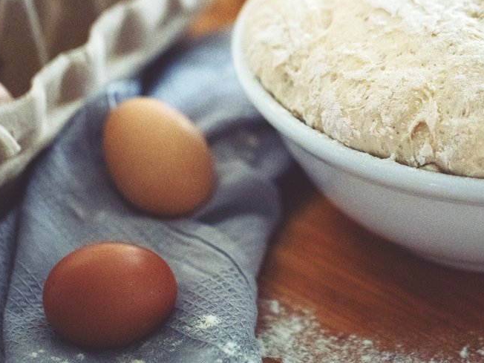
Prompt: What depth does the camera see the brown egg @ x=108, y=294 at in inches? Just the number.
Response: 18.1

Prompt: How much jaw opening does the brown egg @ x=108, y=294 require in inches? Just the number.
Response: 1.7

